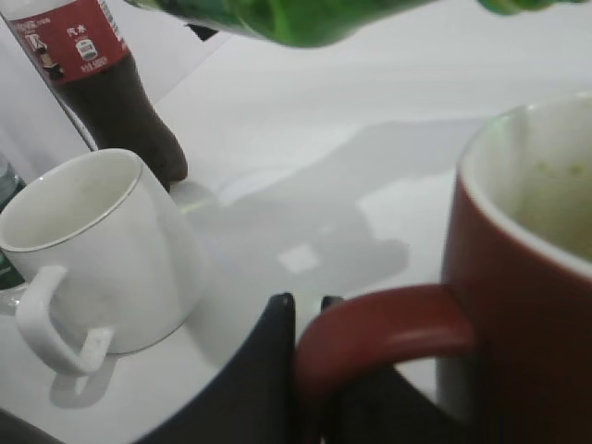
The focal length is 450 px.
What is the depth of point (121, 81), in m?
0.337
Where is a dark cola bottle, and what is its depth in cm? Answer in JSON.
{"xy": [102, 83], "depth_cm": 32.7}
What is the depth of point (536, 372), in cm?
6.3
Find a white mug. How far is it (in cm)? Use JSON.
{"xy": [92, 250], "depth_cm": 22.5}
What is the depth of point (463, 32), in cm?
47.5
